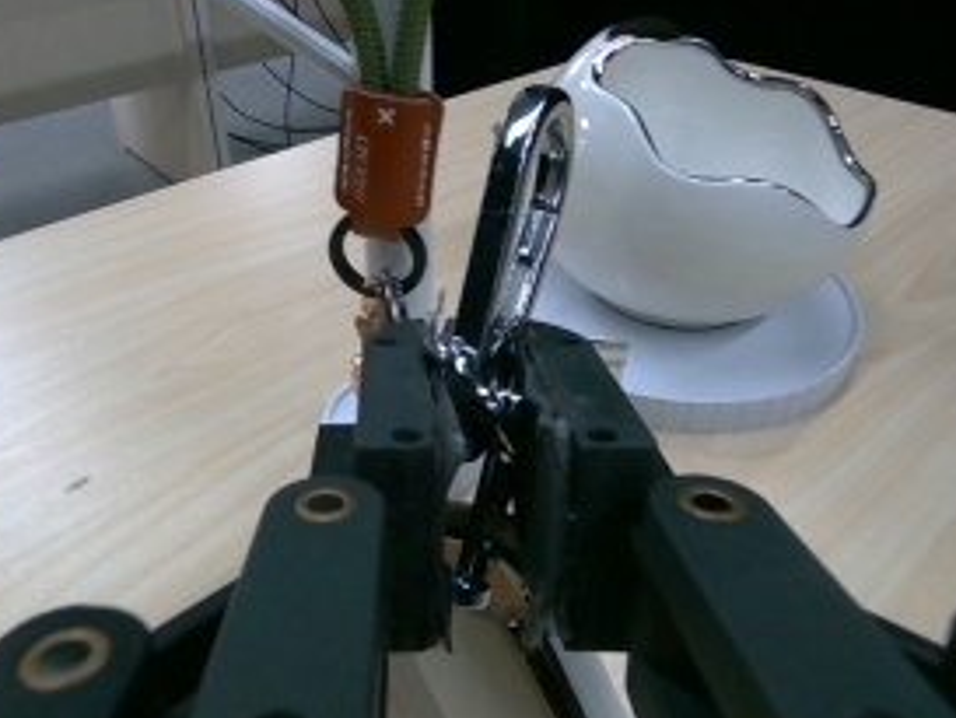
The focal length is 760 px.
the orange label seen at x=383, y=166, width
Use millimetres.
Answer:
24 mm
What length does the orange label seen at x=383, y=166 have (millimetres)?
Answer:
36 mm
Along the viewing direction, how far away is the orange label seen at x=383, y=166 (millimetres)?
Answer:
184 mm
